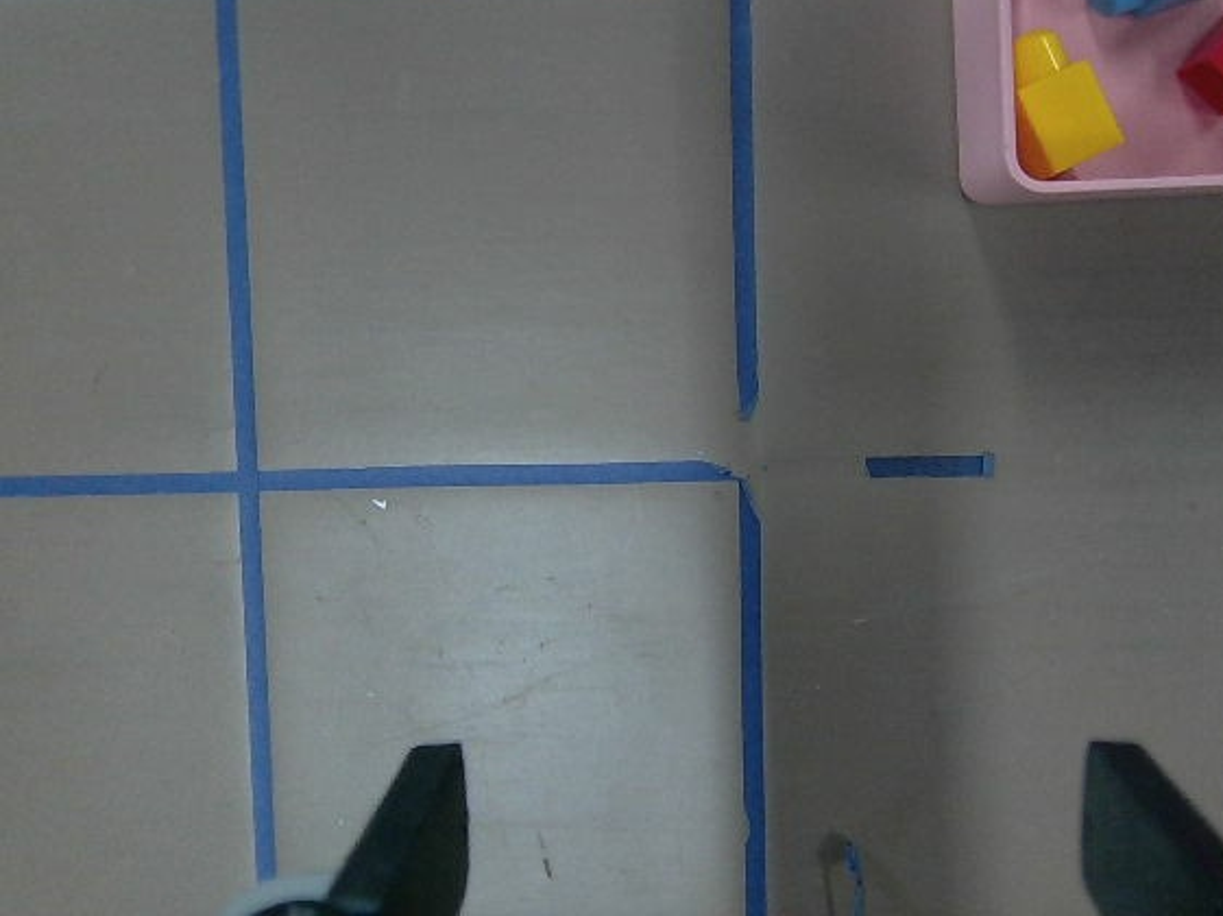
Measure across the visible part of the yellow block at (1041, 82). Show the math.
Actual span: about 5.7 cm
Edge pixels: (1020, 37), (1078, 161)
Span in pixels = sqrt((1078 - 1020)^2 + (161 - 37)^2) = 137 px
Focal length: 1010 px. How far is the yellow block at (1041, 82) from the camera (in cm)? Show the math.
Distance from the camera = focal length * actual span / span in pixels = 1010 * 5.7 / 137 = 42.0 cm
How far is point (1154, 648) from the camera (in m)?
0.489
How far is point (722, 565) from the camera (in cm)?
48.7
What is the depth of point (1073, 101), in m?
0.411
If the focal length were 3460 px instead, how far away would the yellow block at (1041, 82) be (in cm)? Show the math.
Distance from the camera = focal length * actual span / span in pixels = 3460 * 5.7 / 137 = 144.0 cm
